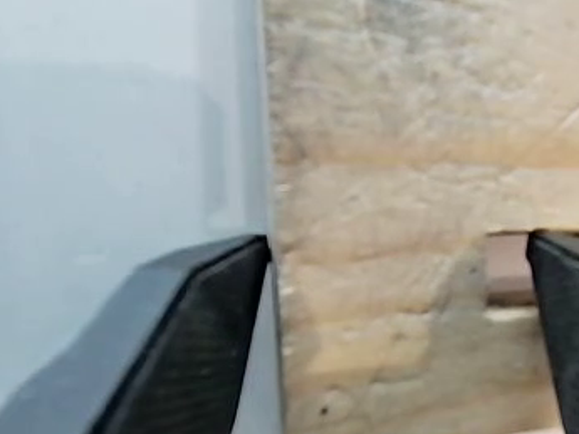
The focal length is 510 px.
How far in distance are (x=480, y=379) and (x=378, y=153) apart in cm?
4.5

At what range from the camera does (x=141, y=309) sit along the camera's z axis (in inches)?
2.77

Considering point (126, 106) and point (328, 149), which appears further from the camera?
point (126, 106)

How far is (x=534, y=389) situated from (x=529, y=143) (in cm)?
4.7

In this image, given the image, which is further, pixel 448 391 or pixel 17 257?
pixel 17 257

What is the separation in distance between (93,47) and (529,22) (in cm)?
9.2

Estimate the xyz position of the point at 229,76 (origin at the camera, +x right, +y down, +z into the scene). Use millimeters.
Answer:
(-13, -32, 123)

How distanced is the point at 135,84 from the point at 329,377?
0.077 meters

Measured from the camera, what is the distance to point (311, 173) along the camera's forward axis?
0.292 feet

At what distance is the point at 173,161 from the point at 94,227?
2.1 cm

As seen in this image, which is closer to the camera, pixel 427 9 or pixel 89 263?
pixel 427 9

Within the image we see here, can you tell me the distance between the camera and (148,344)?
0.065 metres

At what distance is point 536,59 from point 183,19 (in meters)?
0.078

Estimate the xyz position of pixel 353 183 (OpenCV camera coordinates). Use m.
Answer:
(0.011, -0.006, 0.089)

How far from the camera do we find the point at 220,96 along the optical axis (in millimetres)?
122

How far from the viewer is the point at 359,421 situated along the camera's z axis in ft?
0.283

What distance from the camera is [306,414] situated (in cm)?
8.6

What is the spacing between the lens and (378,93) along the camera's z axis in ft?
0.297

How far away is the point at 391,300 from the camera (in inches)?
3.46

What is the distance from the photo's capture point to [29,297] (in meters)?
0.114

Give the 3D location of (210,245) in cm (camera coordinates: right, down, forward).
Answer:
(-1.3, 0.5, 9.0)
